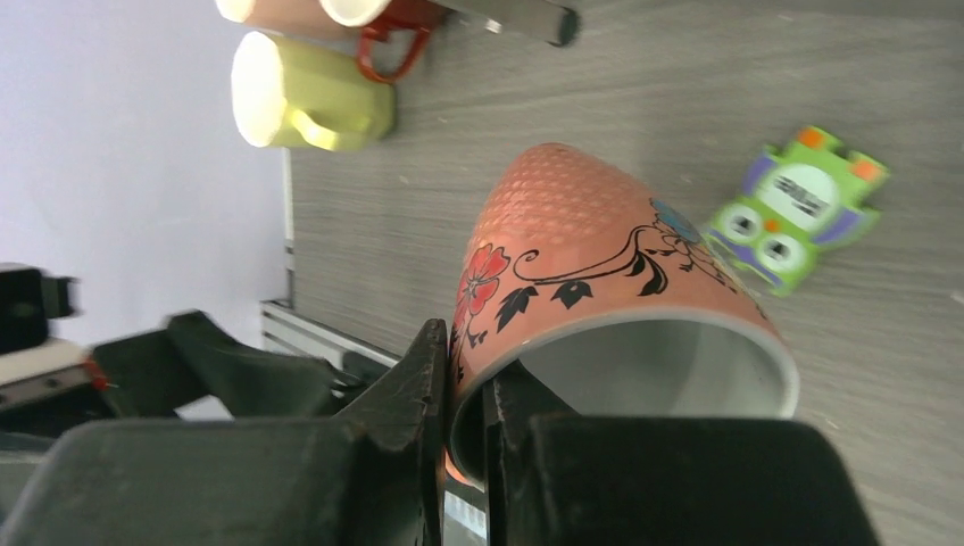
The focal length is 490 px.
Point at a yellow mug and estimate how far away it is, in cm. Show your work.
Location: (306, 102)
Edge pixels: (232, 87), (395, 97)
Apparent size = √((395 − 232)² + (97 − 87)²) = 163 px
Real size ≈ 12.9 cm
Depth = focal length × real size / apparent size = 490 × 12.9 / 163 = 38.8 cm
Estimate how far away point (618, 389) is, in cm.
14.9
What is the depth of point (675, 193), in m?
0.28
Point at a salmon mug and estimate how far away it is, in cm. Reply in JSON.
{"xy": [604, 300], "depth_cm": 9.1}
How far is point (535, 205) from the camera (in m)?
0.13
